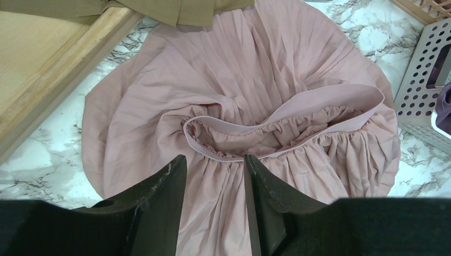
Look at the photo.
Query: Suppose a hand presses on the camera-view right side of the pink skirt and shoves it sideways; will the pink skirt go away from the gripper or toward the gripper?
[A] away from the gripper [B] toward the gripper
Result: [B]
Query: If the robot turns its camera a little to the left, does the white perforated basket @ (415, 100) move toward the middle of the view?
[A] yes [B] no
Result: [B]
